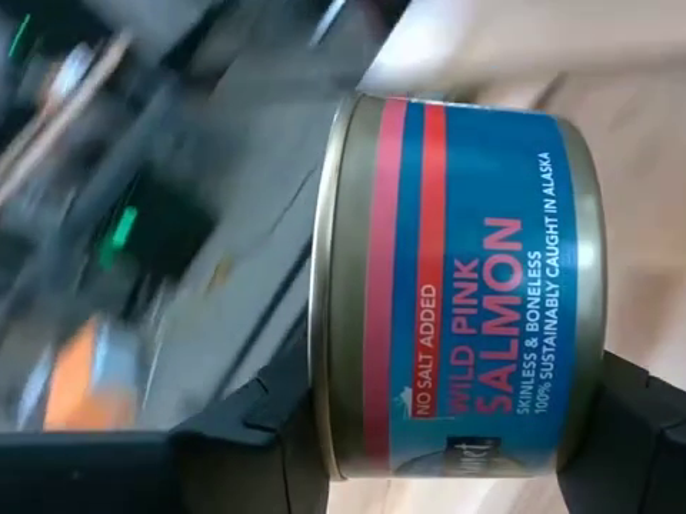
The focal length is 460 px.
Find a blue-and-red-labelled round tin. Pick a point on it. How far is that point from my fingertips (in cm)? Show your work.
Where the fingertips would meet: pixel (432, 342), depth ≈ 11.0 cm
Blue-and-red-labelled round tin: pixel (458, 284), depth ≈ 7.1 cm
Forward = object depth - fingertip depth = 7.1 - 11.0 = -3.9 cm
Right of the fingertips ≈ 0.0 cm
Down from the fingertips ≈ -1.5 cm
Straight-line distance = √(forward² + right² + down²) = √((-3.9)² + 0.0² + (-1.5)²) = 4.2 cm
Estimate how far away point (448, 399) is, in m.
0.07
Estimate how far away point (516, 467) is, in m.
0.08
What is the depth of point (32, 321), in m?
2.61
